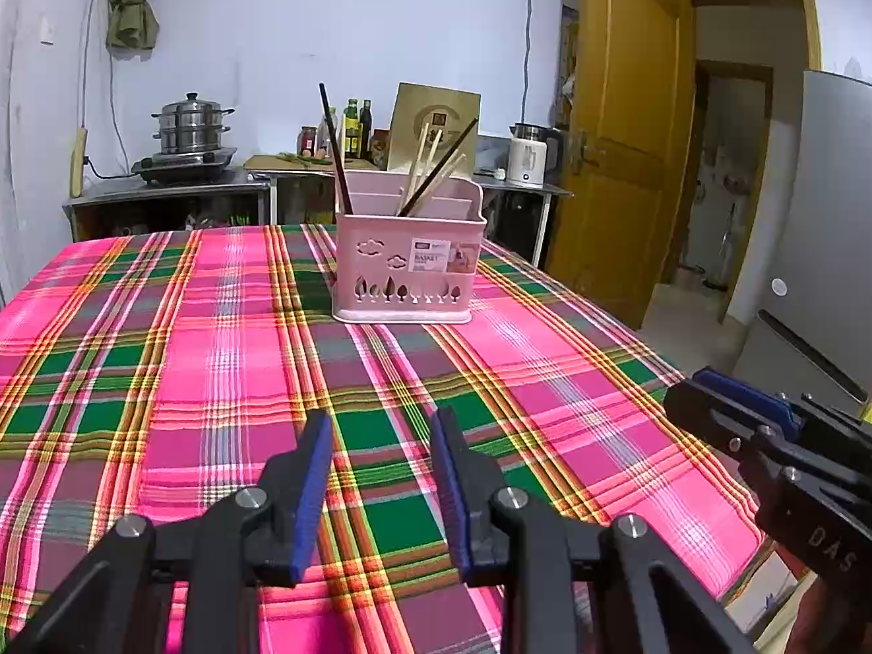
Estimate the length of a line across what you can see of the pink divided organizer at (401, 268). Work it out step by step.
Physical size ≈ 13.8 cm
Edge pixels: (337, 244), (478, 253)
Size in pixels = √((478 - 337)² + (253 - 244)²) = 141 px
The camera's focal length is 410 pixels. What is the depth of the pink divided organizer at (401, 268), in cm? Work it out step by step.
Depth = focal length · physical size / size in pixels = 410 · 13.8 / 141 = 40.1 cm
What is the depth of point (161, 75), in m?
1.304
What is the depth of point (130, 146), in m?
1.400
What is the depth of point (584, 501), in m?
0.216
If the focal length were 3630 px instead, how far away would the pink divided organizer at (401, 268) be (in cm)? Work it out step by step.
Depth = focal length · physical size / size in pixels = 3630 · 13.8 / 141 = 355.3 cm
